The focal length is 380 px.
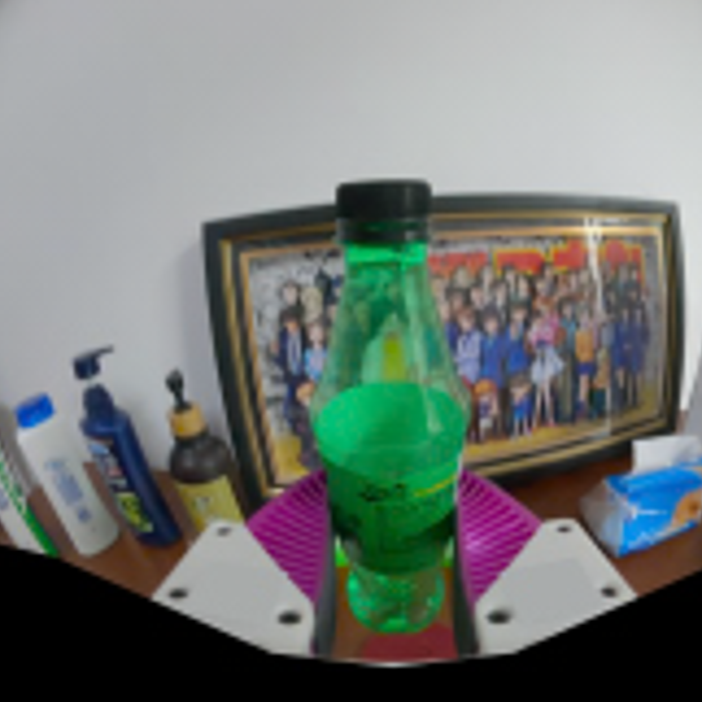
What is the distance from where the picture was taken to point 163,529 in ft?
1.232

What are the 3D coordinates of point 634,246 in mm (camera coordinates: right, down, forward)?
(372, -133, 388)

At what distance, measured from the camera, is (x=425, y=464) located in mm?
98

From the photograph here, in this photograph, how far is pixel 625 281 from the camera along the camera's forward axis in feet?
1.299

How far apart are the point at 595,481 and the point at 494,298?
0.915 ft

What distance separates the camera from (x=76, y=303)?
0.473 meters

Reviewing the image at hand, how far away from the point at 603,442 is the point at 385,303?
486 millimetres

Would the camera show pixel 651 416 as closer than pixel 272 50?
No

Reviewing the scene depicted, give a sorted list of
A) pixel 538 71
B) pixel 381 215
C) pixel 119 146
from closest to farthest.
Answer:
pixel 381 215 → pixel 538 71 → pixel 119 146

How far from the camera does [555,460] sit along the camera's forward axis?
42.2 centimetres

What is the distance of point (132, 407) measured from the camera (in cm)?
52.1

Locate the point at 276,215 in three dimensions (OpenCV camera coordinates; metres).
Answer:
(-0.080, -0.139, 0.376)

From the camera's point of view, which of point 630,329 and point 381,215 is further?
point 630,329

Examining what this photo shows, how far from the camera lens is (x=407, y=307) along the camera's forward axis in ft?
0.299

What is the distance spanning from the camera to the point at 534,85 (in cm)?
36.8

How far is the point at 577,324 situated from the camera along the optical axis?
0.406 meters

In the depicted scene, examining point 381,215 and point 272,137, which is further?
point 272,137

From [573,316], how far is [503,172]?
200 mm

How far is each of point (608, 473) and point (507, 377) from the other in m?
0.209

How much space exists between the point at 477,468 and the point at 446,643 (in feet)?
0.747

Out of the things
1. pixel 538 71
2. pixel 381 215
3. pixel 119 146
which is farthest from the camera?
pixel 119 146

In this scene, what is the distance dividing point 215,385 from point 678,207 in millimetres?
695

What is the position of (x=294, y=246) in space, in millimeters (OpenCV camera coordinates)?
(-63, -113, 403)
